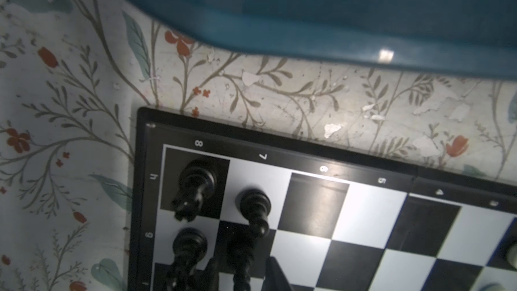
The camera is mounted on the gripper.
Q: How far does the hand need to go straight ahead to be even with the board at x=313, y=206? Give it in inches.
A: 0.8in
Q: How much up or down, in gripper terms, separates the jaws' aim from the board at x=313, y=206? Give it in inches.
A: Up: 0.8in
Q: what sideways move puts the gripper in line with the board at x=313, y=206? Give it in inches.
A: Right: 1.5in
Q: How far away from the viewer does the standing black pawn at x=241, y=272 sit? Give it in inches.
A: 3.7in
